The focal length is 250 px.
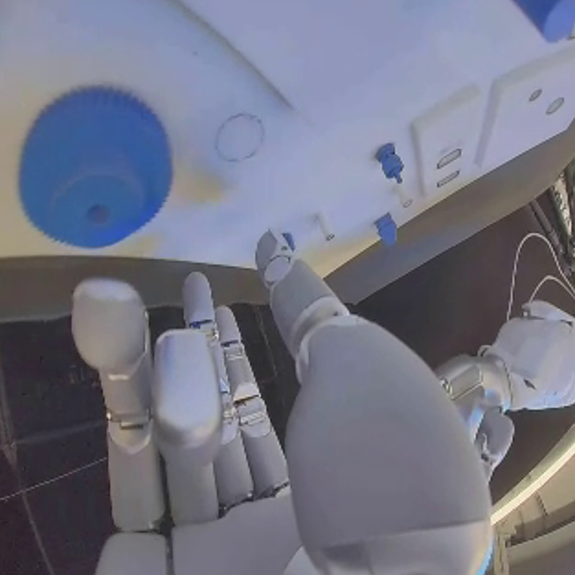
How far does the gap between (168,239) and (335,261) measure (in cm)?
23.4

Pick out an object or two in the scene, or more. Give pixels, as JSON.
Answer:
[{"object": "blue gear", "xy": [94, 166]}]

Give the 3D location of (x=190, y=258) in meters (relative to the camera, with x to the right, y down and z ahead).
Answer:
(-0.072, -0.019, 0.177)

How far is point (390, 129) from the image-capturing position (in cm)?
14.0

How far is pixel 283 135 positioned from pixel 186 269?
117 mm

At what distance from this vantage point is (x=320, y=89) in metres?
0.09

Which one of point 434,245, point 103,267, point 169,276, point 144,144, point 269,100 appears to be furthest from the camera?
point 434,245

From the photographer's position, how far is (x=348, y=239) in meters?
0.28

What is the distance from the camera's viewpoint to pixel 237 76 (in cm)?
8.3

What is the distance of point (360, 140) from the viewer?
14.2cm

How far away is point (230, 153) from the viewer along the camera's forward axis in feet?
0.38

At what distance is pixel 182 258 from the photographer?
0.570 feet

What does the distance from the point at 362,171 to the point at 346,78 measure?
3.37 inches

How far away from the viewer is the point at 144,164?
0.08 meters

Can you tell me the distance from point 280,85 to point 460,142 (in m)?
0.16

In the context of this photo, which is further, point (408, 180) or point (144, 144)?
point (408, 180)

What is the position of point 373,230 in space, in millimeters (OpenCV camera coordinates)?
(101, -56, 284)

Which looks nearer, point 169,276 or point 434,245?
point 169,276
